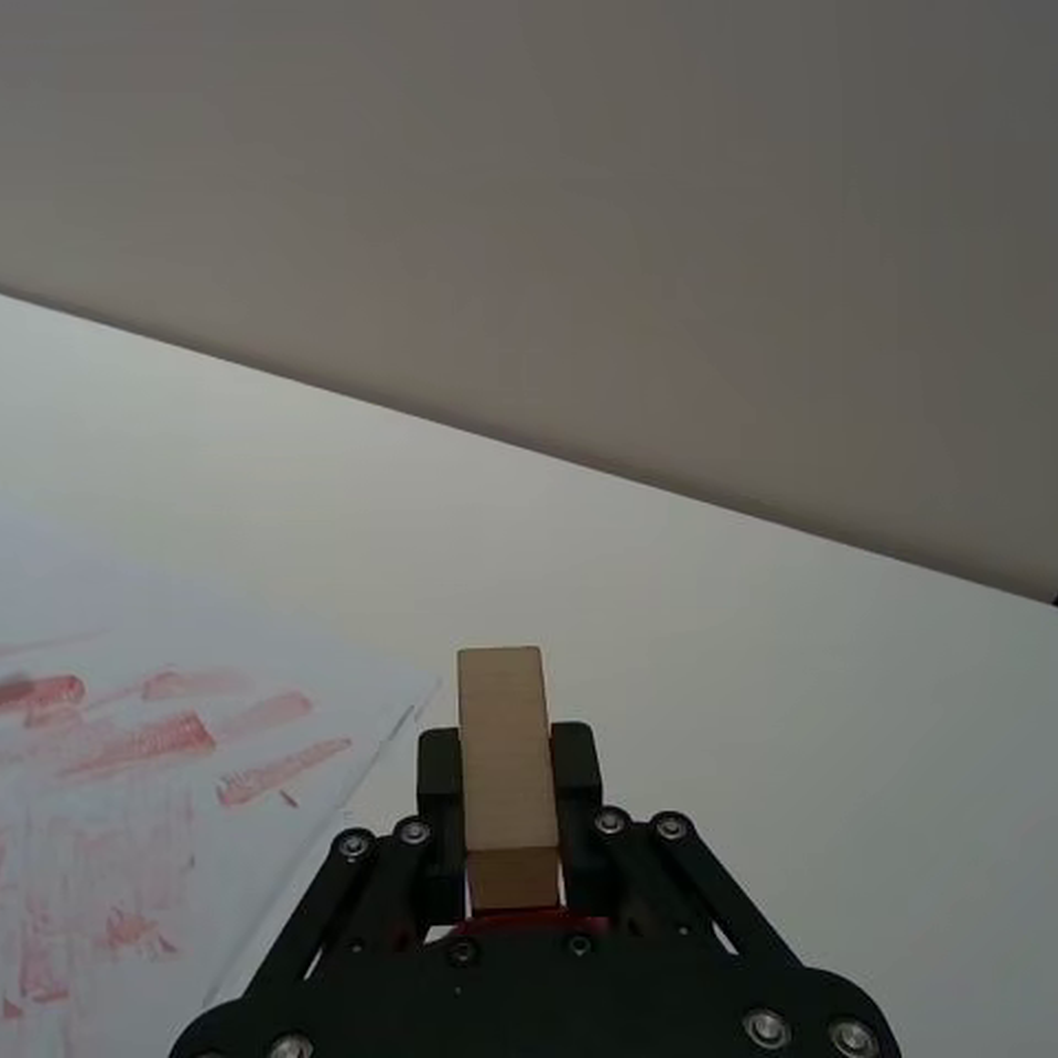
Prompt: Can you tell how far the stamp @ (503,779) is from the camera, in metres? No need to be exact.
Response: Roughly 0.16 m.

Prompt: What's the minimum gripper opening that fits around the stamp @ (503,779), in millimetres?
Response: I'd estimate 17 mm.

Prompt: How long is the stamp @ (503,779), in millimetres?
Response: 48 mm, roughly.

